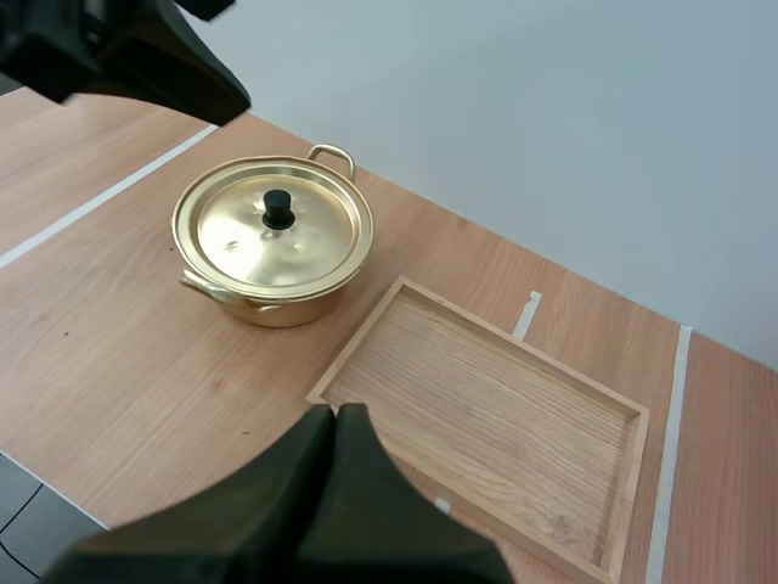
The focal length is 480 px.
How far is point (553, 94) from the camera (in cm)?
42.5
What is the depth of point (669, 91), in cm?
38.0
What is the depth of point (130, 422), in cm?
36.2
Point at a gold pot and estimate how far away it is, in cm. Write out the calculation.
Pixel: (274, 230)
Edge pixels: (184, 257), (372, 223)
Apparent size = √((372 - 184)² + (257 - 223)²) = 191 px
True size ≈ 16.1 cm
Depth = focal length · true size / apparent size = 480 · 16.1 / 191 = 40.5 cm
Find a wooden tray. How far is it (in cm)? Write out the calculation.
Pixel: (501, 431)
Edge pixels: (343, 349), (632, 506)
Apparent size = √((632 - 343)² + (506 - 349)²) = 329 px
True size ≈ 25.9 cm
Depth = focal length · true size / apparent size = 480 · 25.9 / 329 = 37.8 cm
